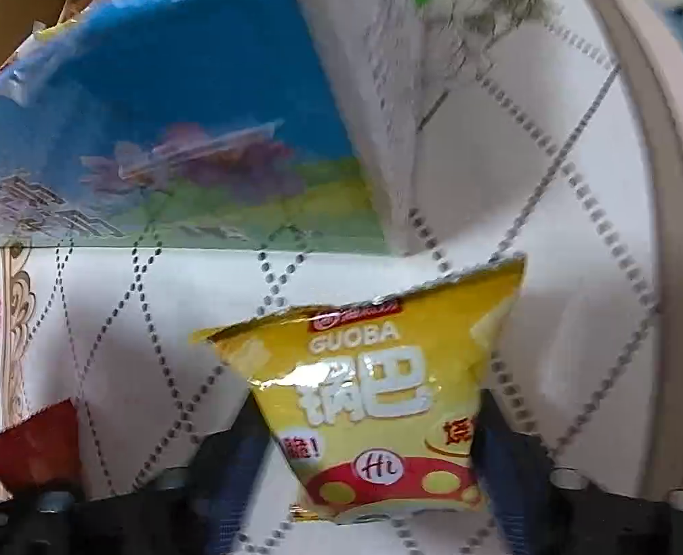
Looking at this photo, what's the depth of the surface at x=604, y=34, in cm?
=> 15.5 cm from the camera.
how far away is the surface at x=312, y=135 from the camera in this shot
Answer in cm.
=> That's 8.4 cm.
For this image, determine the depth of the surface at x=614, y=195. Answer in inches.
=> Roughly 5.1 in from the viewpoint.
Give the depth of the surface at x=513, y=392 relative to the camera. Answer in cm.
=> The surface at x=513, y=392 sits about 12.5 cm away.
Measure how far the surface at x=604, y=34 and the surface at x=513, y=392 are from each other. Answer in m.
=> That's roughly 0.182 m.
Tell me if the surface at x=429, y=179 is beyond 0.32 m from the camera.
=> no
